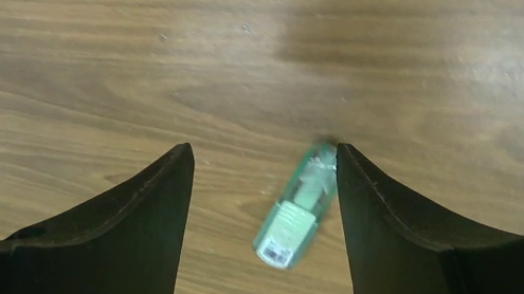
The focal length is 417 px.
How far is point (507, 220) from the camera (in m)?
0.20
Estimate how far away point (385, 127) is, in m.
0.19
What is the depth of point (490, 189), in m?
0.19
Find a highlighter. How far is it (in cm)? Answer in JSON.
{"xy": [297, 208], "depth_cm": 21.0}
